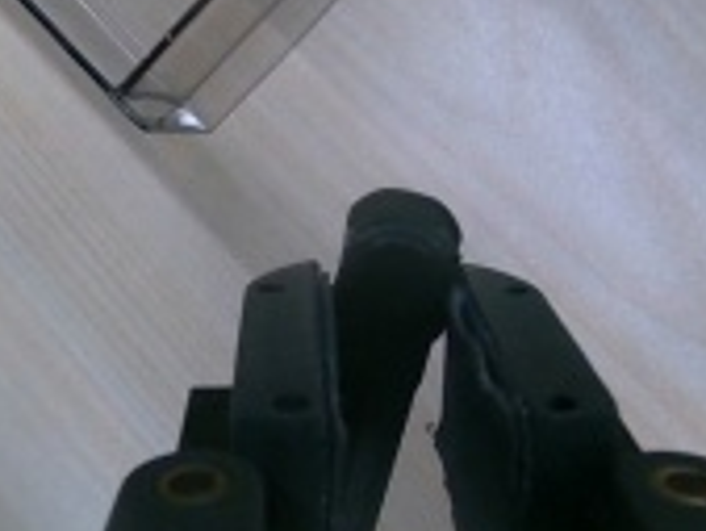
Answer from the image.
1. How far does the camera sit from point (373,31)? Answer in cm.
17.1 cm
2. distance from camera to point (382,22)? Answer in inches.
6.7 in
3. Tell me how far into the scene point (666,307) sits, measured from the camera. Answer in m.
0.172 m
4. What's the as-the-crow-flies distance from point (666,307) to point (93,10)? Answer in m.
0.123 m
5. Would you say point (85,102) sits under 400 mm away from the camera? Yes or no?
Yes
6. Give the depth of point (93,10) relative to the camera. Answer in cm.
17.5 cm
